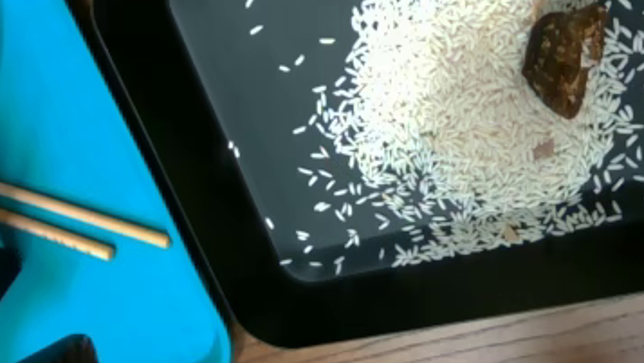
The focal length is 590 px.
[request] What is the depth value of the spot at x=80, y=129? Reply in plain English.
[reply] Its depth is about 12.3 inches.
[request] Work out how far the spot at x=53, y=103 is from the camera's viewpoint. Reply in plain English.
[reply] Roughly 12.2 inches.
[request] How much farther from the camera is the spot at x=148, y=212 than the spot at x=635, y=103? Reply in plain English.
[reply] Around 3.7 inches, I think.
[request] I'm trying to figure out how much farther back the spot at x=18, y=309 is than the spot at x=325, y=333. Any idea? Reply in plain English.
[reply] The spot at x=18, y=309 sits 3.5 inches further back.
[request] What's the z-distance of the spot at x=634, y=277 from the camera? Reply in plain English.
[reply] The camera is 9.4 inches from the spot at x=634, y=277.
